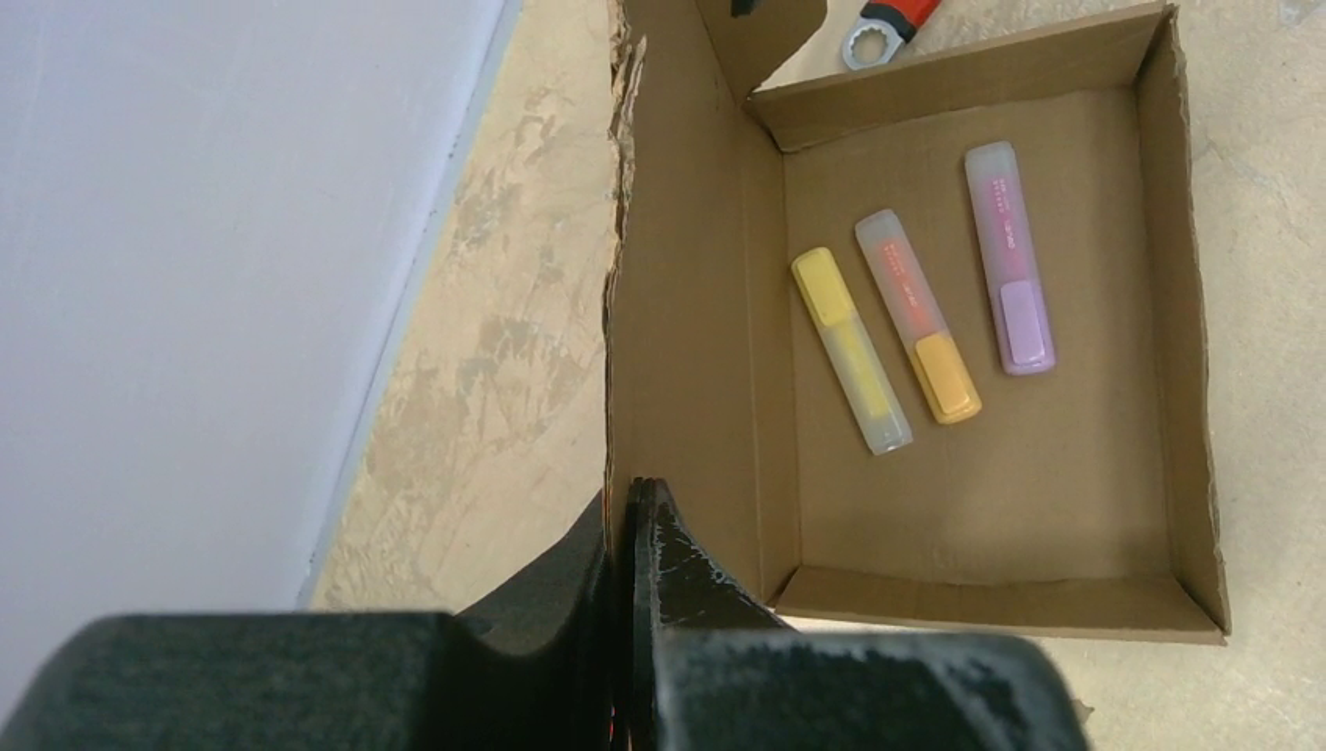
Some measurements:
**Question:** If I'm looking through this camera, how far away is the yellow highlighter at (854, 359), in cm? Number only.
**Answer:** 36.0

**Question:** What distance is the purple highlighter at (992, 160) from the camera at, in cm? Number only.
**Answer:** 33.5

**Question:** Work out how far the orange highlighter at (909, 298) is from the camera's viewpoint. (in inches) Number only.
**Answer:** 13.7

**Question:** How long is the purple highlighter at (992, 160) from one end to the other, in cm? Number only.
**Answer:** 11.6

